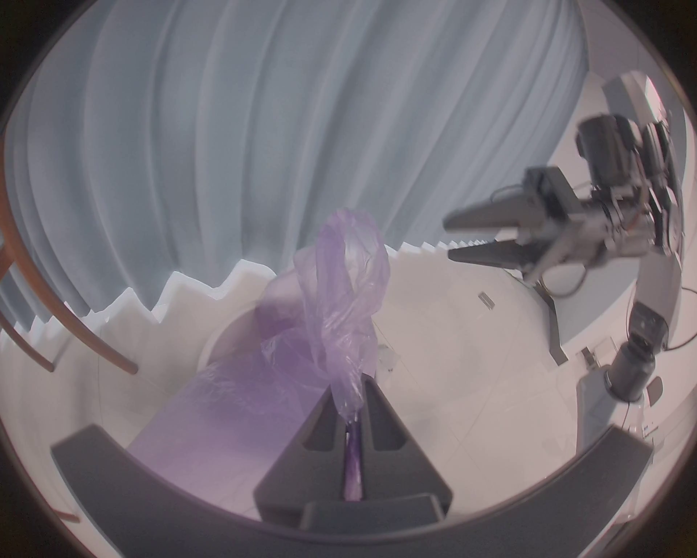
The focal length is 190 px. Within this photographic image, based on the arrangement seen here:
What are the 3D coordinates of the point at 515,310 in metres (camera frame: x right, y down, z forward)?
(1.103, 0.205, 0.977)

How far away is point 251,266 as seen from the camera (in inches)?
22.18

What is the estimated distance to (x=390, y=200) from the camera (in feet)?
1.951

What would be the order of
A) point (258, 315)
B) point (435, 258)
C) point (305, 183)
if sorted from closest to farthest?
point (258, 315)
point (305, 183)
point (435, 258)

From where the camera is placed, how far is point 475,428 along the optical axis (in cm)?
40.6

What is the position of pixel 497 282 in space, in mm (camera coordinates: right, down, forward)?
(1075, 23, 1138)

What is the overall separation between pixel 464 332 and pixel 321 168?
77.8 centimetres

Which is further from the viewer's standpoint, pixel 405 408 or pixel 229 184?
pixel 405 408

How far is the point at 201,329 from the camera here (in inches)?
15.23

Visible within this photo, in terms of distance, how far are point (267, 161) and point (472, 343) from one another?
35.30 inches

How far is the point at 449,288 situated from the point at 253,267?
85.8cm

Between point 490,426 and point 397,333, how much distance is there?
463mm

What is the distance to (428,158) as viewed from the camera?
22.60 inches

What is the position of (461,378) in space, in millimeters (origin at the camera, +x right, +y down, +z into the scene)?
(376, 329, 523)

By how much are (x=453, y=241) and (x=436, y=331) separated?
2.643 feet

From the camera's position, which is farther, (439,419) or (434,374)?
(434,374)

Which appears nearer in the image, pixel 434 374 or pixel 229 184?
pixel 229 184

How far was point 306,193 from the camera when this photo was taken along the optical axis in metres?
0.459

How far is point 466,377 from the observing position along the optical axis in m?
0.533

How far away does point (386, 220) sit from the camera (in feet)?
2.102

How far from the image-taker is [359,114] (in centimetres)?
34.2

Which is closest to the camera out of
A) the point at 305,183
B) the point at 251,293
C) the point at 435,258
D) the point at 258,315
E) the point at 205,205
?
the point at 258,315

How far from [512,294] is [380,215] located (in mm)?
1246
